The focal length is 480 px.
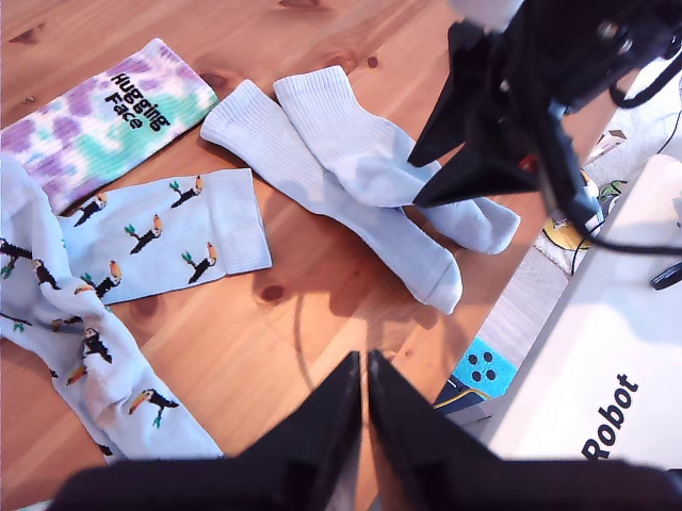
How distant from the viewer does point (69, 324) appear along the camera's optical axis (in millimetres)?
285

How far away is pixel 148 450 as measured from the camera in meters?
0.27

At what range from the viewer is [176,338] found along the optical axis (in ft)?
1.03

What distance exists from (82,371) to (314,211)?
18.5 centimetres

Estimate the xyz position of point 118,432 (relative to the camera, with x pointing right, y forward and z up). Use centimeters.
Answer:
(-12.7, 26.9, -9.5)

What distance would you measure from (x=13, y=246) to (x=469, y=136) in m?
0.26

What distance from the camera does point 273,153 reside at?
0.37m

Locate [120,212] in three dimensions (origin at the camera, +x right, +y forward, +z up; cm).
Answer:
(-15.2, 32.4, 3.3)

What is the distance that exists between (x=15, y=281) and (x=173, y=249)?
0.294 ft

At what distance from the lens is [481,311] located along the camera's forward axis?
38.8cm

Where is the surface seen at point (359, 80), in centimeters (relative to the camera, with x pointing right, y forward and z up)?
(1.0, 43.5, 16.3)

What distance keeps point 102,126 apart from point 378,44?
0.26 metres

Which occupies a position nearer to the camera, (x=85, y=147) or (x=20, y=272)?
(x=20, y=272)

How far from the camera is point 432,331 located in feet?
1.21

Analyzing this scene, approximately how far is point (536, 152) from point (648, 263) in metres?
0.28

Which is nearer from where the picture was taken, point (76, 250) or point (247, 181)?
point (76, 250)

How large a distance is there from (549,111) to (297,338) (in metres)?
0.21

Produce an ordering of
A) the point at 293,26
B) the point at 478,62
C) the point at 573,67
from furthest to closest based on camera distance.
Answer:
the point at 293,26, the point at 478,62, the point at 573,67

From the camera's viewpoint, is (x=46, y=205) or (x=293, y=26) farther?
(x=293, y=26)

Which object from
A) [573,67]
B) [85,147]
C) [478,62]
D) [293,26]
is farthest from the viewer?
[293,26]

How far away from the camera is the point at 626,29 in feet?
0.66

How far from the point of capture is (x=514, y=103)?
0.773 feet

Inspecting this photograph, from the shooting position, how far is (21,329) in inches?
10.48
